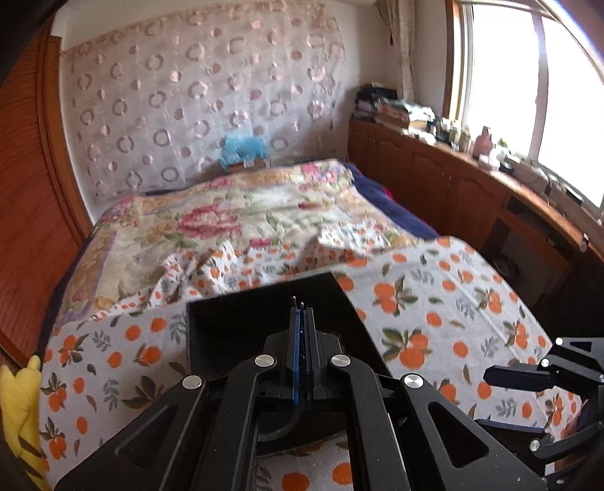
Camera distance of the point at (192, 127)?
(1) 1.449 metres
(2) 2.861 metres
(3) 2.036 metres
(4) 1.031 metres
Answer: 1
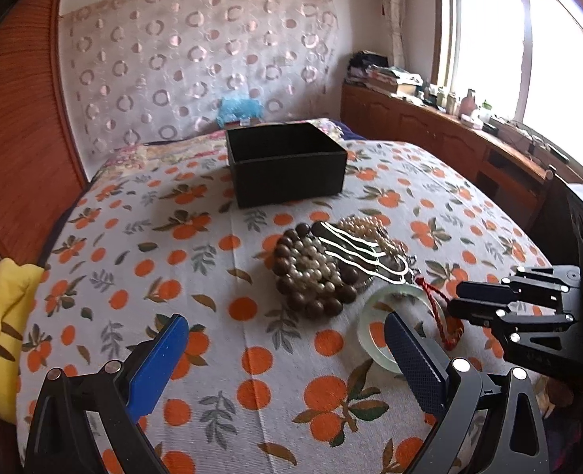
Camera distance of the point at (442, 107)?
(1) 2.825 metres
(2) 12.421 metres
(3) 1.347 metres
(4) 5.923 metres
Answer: 3
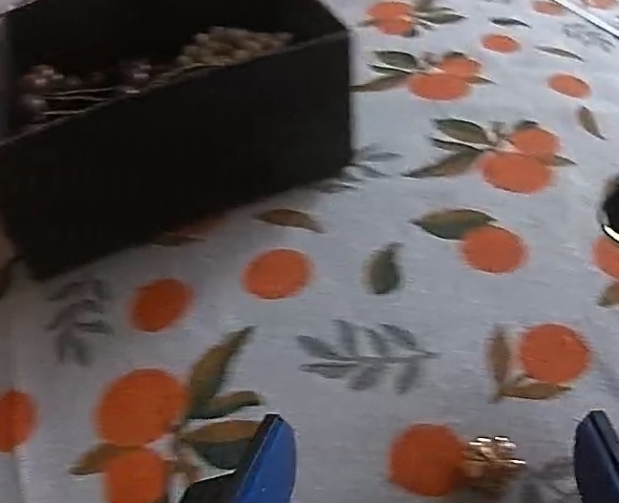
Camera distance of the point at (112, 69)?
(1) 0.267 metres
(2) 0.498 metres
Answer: 1
